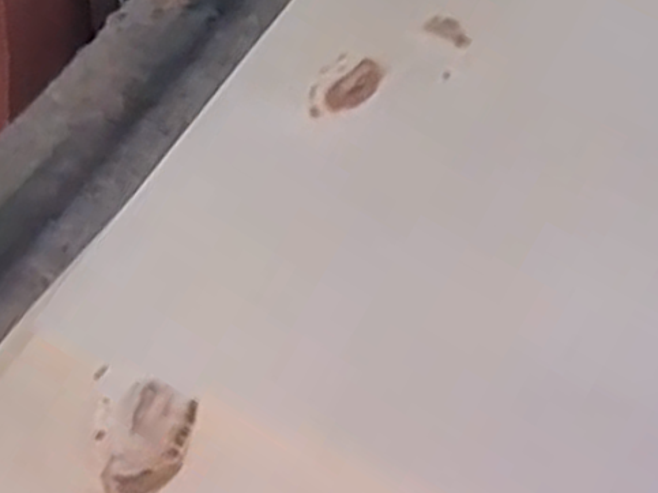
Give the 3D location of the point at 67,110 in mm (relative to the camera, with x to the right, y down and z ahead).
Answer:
(-234, -121, 894)

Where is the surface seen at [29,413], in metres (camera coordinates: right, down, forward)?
(-0.189, 0.103, 0.651)

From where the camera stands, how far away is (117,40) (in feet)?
3.190

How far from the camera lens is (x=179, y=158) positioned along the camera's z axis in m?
0.801

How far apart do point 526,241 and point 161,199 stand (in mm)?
290

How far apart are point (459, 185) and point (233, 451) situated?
1.008ft

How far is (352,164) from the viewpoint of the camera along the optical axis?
0.815 m

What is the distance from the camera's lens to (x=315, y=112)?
2.719ft

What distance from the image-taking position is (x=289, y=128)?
2.685ft

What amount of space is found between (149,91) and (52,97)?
92 millimetres

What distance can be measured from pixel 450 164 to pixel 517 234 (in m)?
0.076

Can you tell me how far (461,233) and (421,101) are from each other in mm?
111

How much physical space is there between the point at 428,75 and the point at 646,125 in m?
0.189

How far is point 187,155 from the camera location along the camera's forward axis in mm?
803

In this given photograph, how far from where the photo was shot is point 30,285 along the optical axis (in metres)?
0.791

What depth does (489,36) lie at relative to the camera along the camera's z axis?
88.7cm

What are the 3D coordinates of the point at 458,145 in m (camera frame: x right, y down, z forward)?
(0.103, -0.084, 0.836)

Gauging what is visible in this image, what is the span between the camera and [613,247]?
827 millimetres
